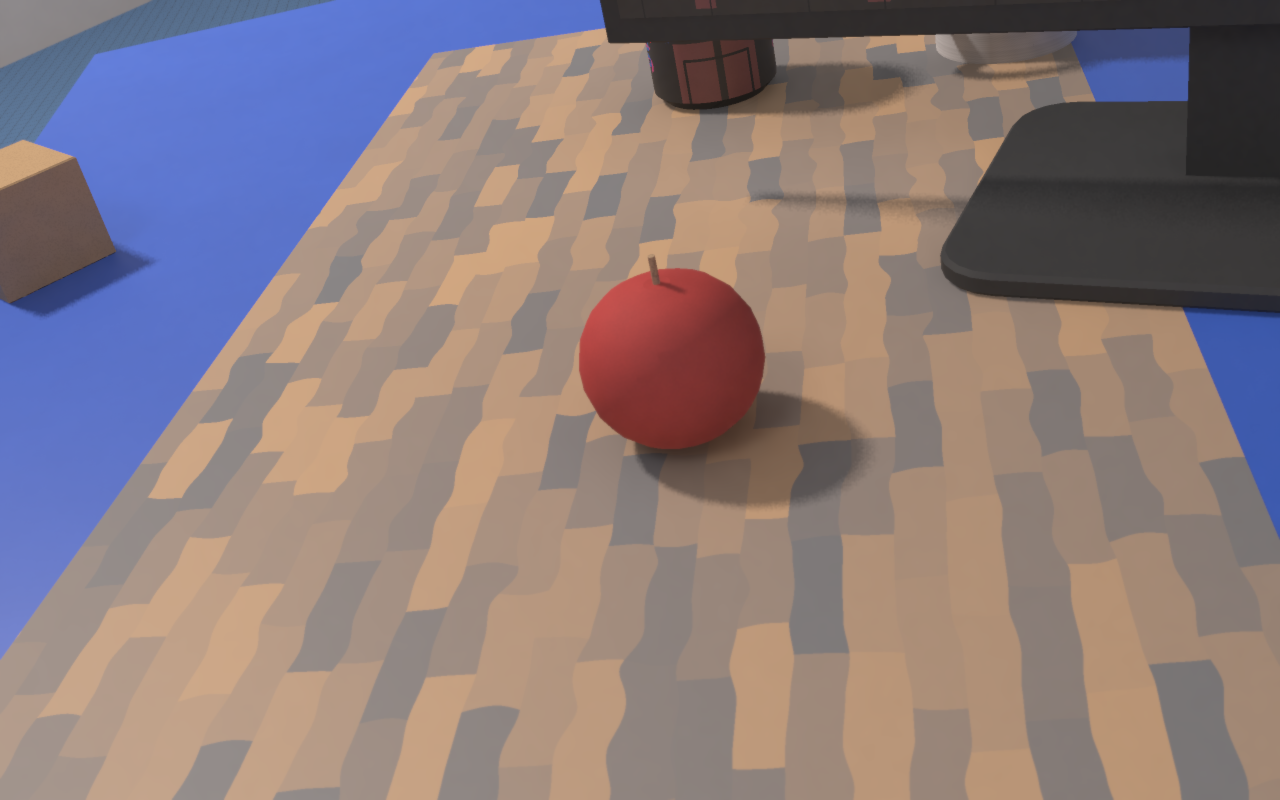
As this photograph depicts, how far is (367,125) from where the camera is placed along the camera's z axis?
83.3cm

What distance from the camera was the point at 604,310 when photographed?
460mm

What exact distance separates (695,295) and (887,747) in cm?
16.6

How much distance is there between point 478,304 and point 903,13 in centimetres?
21.6

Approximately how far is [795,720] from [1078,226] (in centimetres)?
26.8

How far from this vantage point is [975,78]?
0.717 meters

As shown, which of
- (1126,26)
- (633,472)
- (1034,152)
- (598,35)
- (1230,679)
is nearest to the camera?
(1230,679)

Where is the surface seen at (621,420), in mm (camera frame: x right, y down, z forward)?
(-6, 7, 458)

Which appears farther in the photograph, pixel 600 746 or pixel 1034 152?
pixel 1034 152

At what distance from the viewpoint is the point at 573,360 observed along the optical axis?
54.6 cm

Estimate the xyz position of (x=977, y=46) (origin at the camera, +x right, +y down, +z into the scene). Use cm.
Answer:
(17.8, -18.6, 72.8)

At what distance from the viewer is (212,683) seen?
0.421 m

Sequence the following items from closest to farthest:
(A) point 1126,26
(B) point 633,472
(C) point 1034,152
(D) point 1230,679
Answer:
1. (D) point 1230,679
2. (B) point 633,472
3. (A) point 1126,26
4. (C) point 1034,152

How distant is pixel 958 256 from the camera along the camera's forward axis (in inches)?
21.22

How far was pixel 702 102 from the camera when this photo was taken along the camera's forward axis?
0.742 metres

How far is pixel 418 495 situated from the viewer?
1.595 feet

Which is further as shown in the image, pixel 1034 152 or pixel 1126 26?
pixel 1034 152

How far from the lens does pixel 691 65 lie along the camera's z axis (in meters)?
0.732

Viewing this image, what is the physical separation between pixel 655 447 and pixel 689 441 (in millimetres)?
15

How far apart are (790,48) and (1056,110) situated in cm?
21.2

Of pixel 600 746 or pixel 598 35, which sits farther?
pixel 598 35

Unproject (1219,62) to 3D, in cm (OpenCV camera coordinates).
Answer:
(22.3, -13.0, 53.1)

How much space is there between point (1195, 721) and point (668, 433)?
18.5 centimetres
